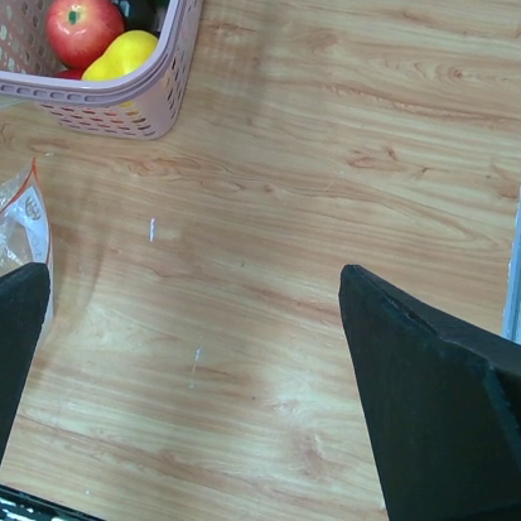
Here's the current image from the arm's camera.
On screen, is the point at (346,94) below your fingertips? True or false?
False.
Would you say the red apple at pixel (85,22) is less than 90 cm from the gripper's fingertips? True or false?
True.
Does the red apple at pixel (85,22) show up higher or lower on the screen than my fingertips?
Higher.
